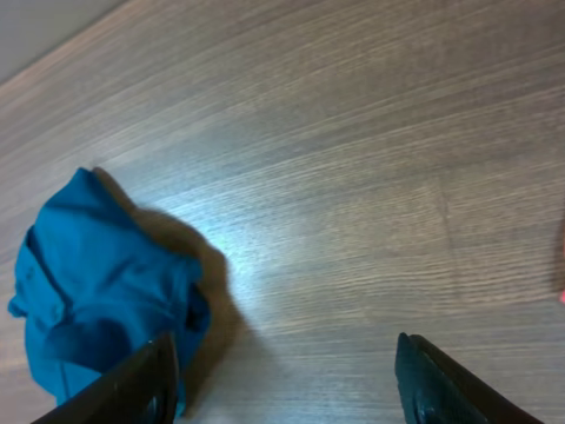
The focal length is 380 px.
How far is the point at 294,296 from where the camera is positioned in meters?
0.337

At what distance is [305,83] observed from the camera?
1.102ft

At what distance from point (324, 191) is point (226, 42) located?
0.584 feet

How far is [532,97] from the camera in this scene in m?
0.262

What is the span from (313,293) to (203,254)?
0.120m

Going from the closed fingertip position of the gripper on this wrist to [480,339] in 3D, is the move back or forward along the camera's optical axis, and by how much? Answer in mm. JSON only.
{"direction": "forward", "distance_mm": 179}

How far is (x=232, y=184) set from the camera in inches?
14.42

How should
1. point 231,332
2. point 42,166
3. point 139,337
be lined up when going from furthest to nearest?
point 42,166
point 231,332
point 139,337

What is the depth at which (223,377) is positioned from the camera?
0.368 m

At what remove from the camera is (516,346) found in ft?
0.865

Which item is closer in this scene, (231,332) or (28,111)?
(231,332)

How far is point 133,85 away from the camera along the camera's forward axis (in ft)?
1.390

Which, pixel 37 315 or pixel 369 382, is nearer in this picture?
pixel 369 382

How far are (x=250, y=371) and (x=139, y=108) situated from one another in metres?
0.296

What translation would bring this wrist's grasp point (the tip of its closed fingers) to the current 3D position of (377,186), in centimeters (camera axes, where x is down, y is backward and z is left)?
(-5.5, -21.3, -7.4)

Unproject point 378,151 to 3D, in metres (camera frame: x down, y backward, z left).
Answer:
(-0.049, -0.308, -0.078)

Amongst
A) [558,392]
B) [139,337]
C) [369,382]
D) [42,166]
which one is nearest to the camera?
[558,392]

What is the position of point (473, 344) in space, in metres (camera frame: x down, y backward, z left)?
(0.098, -0.275, -0.141)

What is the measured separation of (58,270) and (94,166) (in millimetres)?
133

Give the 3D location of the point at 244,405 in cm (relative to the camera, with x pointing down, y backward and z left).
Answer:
(18.1, -35.7, 3.5)

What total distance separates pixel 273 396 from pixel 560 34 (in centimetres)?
36.3

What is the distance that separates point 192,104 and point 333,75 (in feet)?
0.490

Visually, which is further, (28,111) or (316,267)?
(28,111)

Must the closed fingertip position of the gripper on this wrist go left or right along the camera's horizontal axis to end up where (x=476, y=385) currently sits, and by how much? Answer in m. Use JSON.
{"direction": "right", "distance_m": 0.031}

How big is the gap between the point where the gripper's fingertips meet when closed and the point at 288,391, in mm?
273

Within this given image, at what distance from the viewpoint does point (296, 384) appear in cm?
33.5

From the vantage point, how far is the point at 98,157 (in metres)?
0.446
